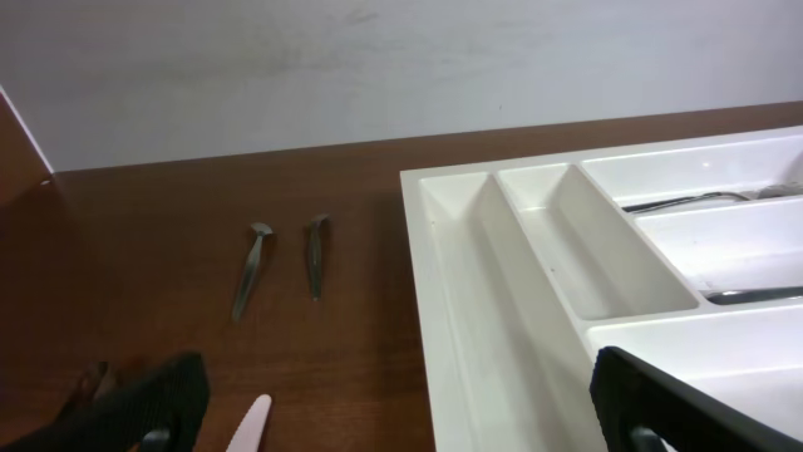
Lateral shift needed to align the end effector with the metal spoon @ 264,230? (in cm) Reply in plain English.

To be in line with the metal spoon @ 264,230, the fingertips should slide 14.7 cm left.

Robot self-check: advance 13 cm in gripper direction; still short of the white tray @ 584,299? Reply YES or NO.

YES

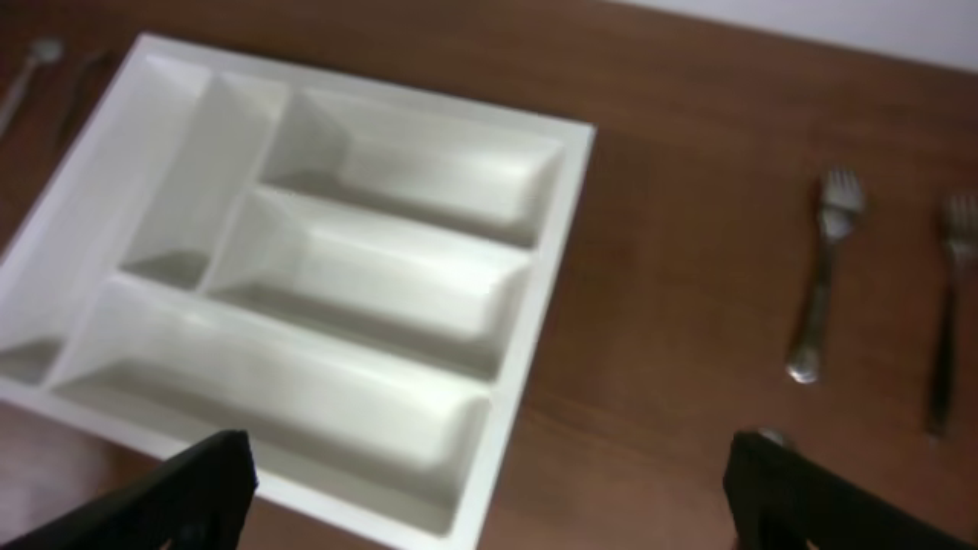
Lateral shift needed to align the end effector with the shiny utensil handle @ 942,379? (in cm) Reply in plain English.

To be in line with the shiny utensil handle @ 942,379, the fingertips should slide 33.5 cm right.

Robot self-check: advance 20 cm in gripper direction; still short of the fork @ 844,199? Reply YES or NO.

YES

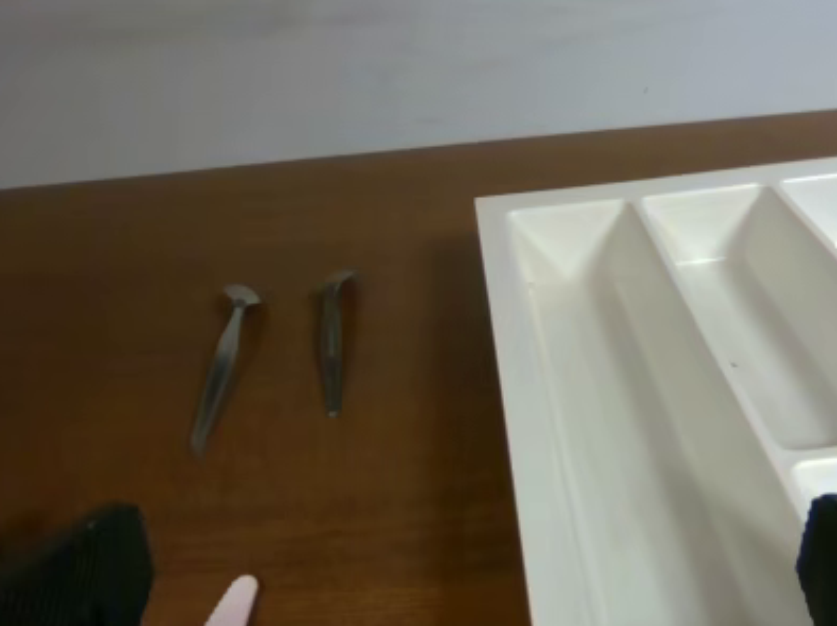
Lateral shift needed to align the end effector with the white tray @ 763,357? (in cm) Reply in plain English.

To be in line with the white tray, the fingertips should slide 14.7 cm right.

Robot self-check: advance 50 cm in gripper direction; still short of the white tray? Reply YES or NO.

NO

